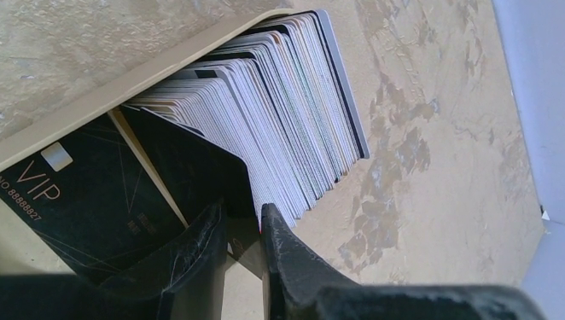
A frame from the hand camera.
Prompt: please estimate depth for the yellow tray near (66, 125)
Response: 13.1 centimeters

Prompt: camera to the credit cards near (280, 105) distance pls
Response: 15.9 centimeters

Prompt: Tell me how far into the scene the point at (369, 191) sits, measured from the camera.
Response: 32.2 centimeters

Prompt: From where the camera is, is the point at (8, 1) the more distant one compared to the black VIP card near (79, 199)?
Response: No

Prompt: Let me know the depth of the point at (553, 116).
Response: 53.2 centimeters

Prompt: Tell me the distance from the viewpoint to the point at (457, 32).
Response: 36.4 centimeters

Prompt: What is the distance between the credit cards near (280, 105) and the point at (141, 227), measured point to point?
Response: 9.2 centimeters

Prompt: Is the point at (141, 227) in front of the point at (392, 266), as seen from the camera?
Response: Yes

